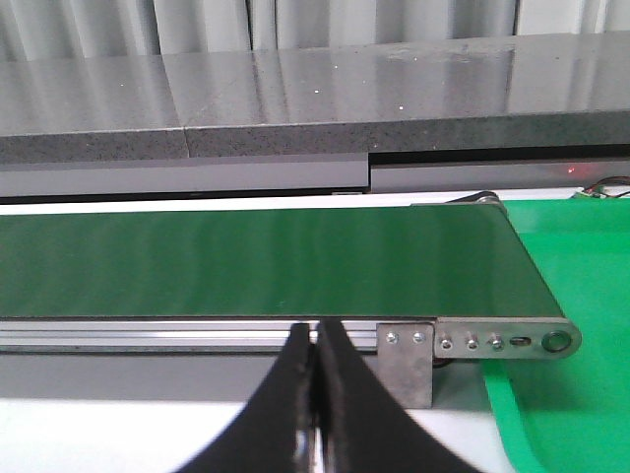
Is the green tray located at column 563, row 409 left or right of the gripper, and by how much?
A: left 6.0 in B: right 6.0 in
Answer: B
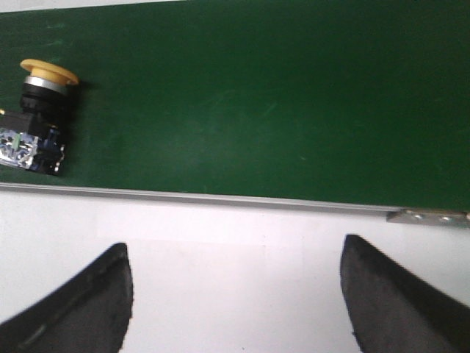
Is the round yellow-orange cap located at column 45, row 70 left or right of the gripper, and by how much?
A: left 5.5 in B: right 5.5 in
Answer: A
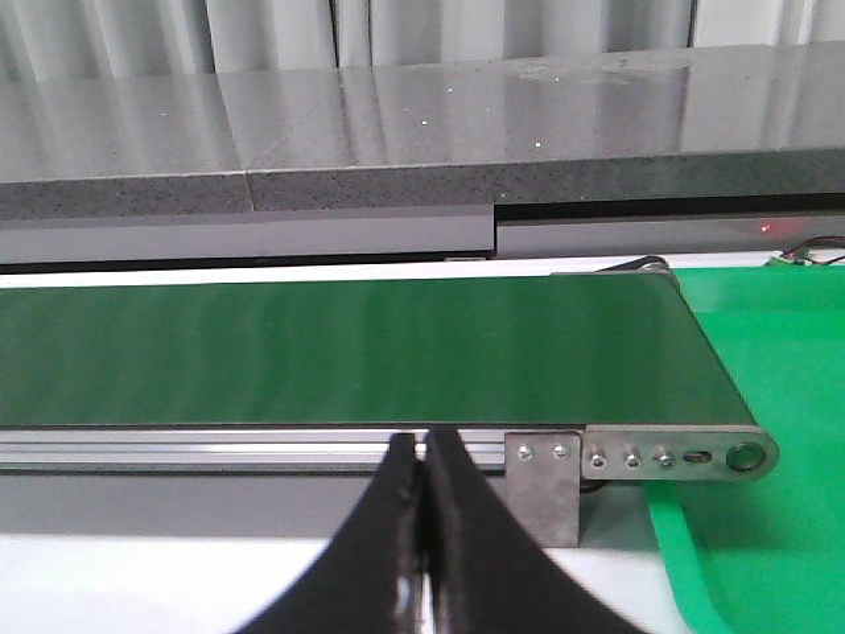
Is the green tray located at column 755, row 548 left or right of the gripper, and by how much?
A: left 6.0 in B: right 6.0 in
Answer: B
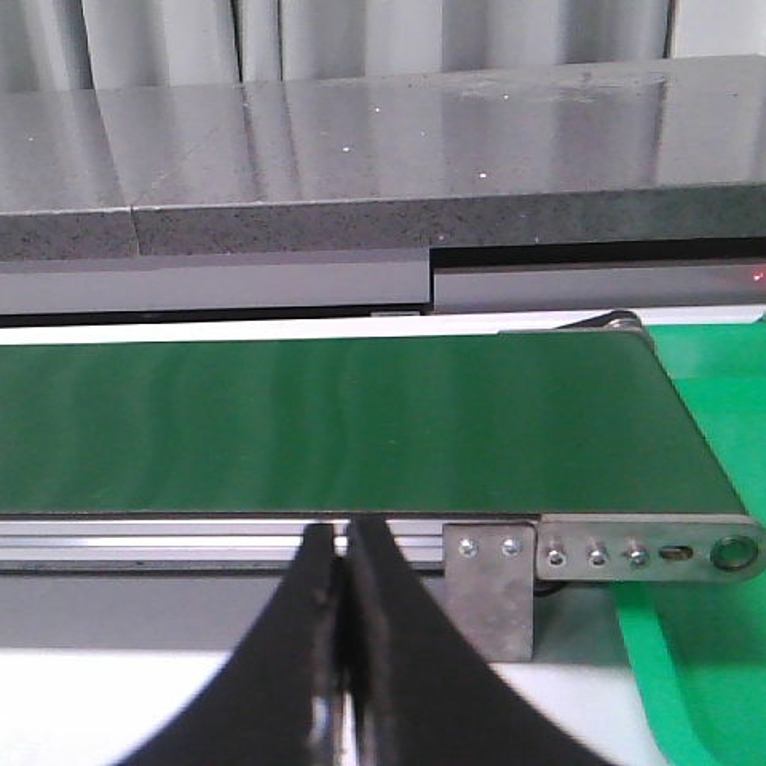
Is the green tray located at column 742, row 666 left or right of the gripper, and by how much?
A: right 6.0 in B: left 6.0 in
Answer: A
